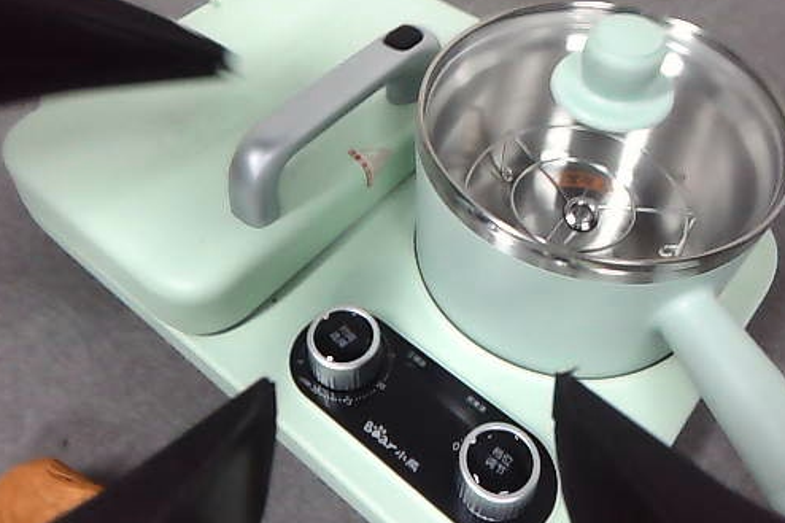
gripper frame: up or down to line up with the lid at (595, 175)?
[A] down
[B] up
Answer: [A]
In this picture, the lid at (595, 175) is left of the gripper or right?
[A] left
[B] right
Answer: [B]
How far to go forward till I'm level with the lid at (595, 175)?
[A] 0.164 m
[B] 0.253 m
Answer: [B]
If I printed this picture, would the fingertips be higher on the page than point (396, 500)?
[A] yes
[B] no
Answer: [A]
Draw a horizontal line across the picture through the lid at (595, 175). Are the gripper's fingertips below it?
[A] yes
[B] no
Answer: [A]
